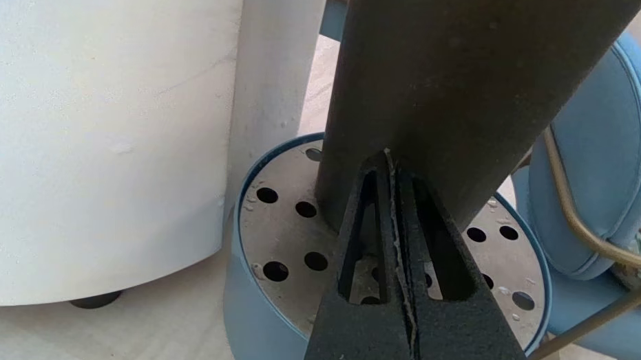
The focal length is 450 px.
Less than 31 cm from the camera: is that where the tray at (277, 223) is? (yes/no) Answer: yes
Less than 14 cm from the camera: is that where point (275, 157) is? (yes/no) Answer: no
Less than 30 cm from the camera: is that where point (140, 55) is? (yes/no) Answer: yes
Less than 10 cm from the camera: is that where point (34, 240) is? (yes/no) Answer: no
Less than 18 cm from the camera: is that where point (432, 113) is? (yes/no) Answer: yes
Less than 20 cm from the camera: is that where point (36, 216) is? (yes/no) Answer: yes
